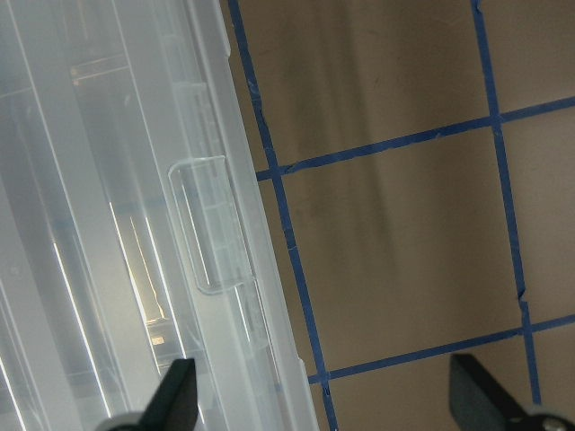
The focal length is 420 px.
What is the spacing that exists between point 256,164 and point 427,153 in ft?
0.59

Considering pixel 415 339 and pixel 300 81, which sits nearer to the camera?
pixel 300 81

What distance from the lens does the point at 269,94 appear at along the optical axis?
0.43m

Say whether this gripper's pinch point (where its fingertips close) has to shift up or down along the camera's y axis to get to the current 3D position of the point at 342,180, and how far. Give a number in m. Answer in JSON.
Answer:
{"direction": "up", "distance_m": 0.096}

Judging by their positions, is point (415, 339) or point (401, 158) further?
point (415, 339)

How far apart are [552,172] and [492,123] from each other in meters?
0.09

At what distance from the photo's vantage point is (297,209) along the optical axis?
449 millimetres

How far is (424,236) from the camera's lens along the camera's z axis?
17.96 inches

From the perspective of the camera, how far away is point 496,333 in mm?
475

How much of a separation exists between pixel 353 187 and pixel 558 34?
0.857ft

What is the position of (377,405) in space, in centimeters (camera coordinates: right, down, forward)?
(10.3, 22.1, 48.5)

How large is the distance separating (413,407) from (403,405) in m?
0.01

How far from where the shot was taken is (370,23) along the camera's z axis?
1.384ft

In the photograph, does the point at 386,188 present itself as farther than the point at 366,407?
No

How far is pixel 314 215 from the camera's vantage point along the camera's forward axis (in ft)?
1.48

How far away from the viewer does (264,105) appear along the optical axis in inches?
16.99

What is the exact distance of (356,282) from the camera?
18.20 inches

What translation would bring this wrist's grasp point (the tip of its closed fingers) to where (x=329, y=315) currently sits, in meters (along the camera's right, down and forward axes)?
(0.033, 0.054, 0.307)

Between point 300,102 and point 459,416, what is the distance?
35.0cm

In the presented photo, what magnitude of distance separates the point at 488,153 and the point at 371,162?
0.409 feet

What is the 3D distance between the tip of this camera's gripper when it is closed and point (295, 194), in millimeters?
297

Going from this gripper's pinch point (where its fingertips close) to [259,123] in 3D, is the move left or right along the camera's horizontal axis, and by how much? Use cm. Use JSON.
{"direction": "left", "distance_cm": 4.3}

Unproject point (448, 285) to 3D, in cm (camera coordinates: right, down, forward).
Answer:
(17.7, 7.7, 46.5)

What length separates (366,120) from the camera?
43.6 cm

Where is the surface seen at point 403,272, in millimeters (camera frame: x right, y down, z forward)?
(126, 63, 462)
